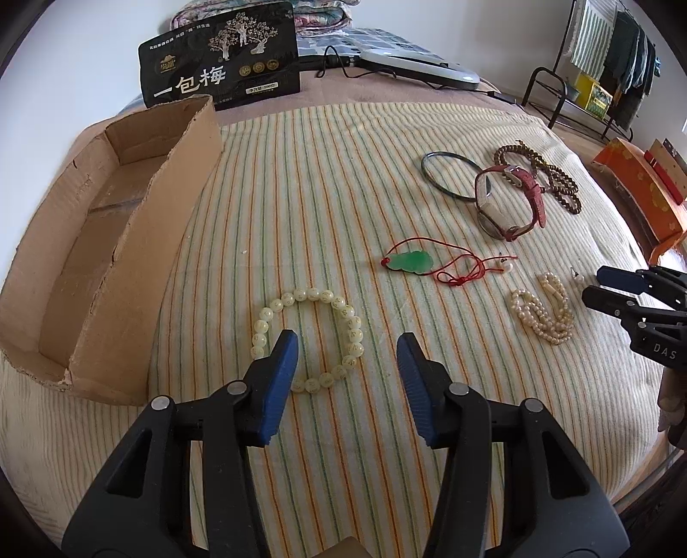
**Question:** Depth ordering question: the surface at (261,456) in front of the surface at (563,215) relative to the camera?
**Answer:** Yes

**Question:** How much distance separates the camera from the surface at (284,295)? [m]
**Answer:** About 0.149 m

**Question:** Please report the distance between the lens and the surface at (393,397). [m]
**Answer:** About 0.124 m

**Question:** For this image, determine the depth of the surface at (146,137). [m]
**Answer:** About 0.206 m

